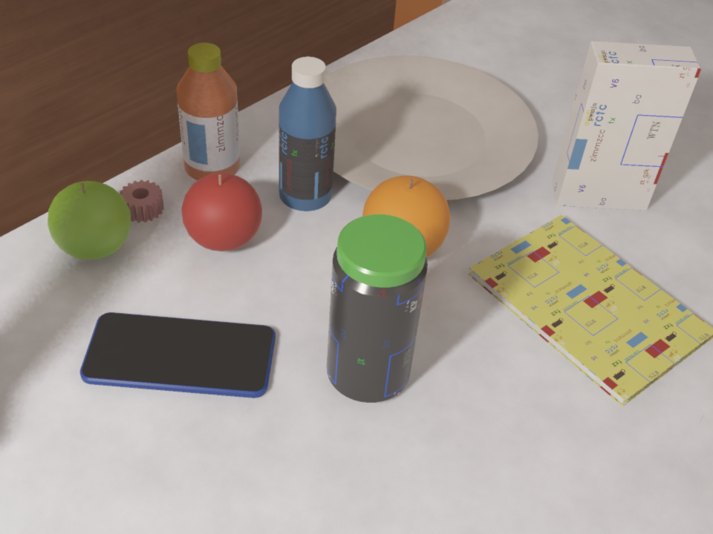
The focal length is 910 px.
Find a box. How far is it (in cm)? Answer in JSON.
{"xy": [623, 124], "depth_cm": 85.4}
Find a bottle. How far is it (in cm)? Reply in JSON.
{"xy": [208, 115], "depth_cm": 86.4}
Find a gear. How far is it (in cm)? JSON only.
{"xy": [143, 200], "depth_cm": 86.9}
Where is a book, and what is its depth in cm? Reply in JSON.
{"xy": [593, 308], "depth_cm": 82.1}
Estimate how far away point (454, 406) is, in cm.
74.7
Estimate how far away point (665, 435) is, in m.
0.739
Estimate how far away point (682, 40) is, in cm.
117.1
